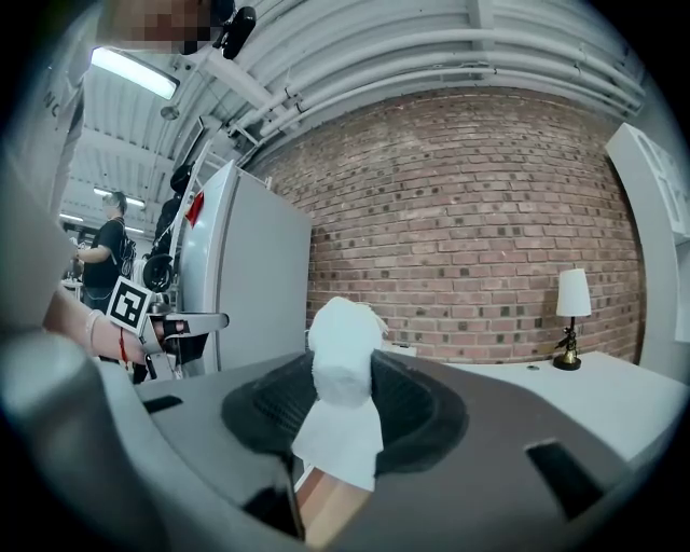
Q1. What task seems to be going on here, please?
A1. Gripping a white, soft-looking item

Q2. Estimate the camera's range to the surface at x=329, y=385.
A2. 0.100 m

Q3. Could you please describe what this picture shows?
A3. A fisheye view from a gripper holding a white, soft-looking item in its dark jaws, in a room with a brick wall, a lamp on a white surface, a tall grey cabinet or fridge, and people to the left.

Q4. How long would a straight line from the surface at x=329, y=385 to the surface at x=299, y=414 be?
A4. 0.028 m

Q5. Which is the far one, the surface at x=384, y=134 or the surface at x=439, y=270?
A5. the surface at x=384, y=134

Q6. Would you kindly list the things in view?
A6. Gripper jaws, white soft-looking item, brick wall, table lamp, white surface, tall grey cabinet or fridge, black-and-white square marker, ceiling pipes, ceiling lights, people

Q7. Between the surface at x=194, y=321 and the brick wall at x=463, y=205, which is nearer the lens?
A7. the surface at x=194, y=321

